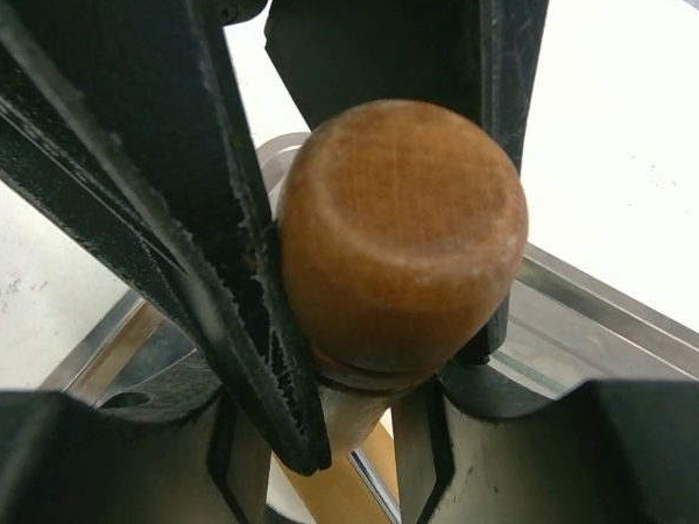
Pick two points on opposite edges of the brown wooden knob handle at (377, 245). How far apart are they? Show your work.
Physical span ≈ 2.6 cm
Endpoints: (282, 254), (527, 233)
Span in pixels = √((527 − 282)² + (254 − 233)²) = 246 px
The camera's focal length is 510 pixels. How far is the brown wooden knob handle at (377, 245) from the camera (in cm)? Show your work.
Distance from the camera = focal length × physical span / span in pixels = 510 × 2.6 / 246 = 5.4 cm
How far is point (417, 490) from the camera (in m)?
0.093
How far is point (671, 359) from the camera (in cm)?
26.8
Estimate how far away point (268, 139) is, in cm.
30.9
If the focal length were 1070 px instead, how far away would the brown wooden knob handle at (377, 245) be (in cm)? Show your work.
Distance from the camera = focal length × physical span / span in pixels = 1070 × 2.6 / 246 = 11.3 cm
